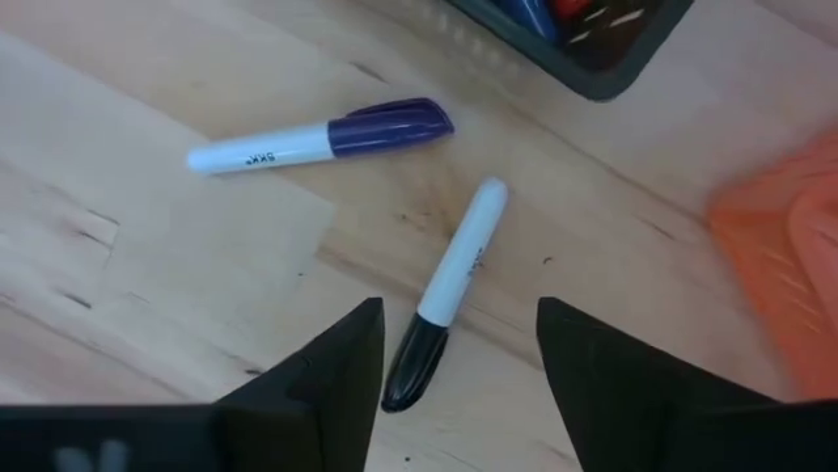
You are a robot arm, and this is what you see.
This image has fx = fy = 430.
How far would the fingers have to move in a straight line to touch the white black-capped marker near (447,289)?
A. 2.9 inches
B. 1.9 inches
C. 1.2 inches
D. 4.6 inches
C.
